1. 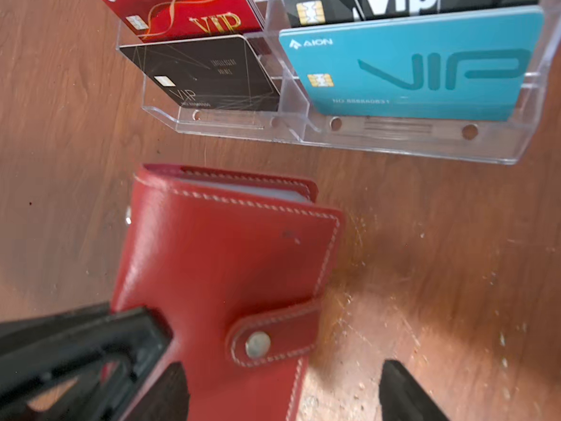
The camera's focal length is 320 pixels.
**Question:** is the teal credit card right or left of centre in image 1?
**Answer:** Right.

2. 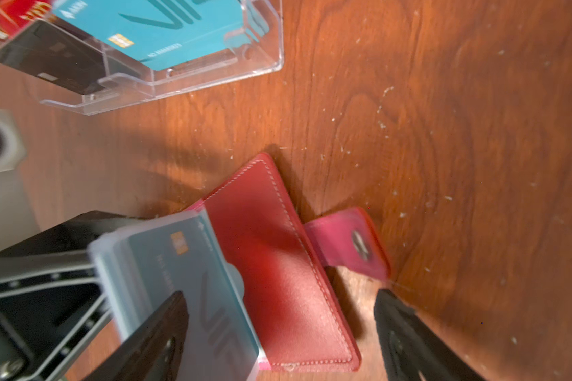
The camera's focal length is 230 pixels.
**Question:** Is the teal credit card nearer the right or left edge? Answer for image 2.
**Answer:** Left.

